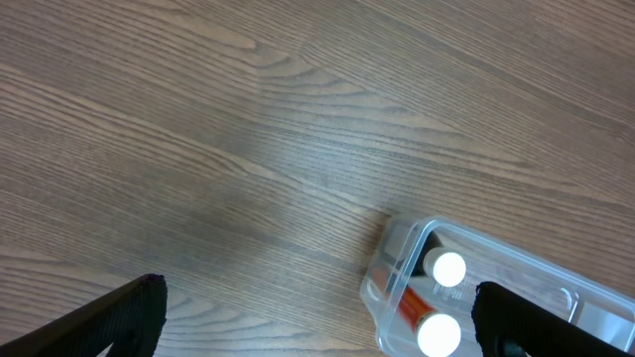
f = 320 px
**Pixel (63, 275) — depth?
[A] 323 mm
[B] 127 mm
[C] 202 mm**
A

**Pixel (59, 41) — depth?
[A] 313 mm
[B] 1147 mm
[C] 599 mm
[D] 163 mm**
A

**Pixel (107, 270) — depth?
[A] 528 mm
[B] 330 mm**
B

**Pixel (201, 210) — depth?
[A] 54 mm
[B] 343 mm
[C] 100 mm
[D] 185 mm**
B

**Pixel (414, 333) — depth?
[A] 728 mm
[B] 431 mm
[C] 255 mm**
C

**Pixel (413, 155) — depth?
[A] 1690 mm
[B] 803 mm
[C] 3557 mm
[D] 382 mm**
D

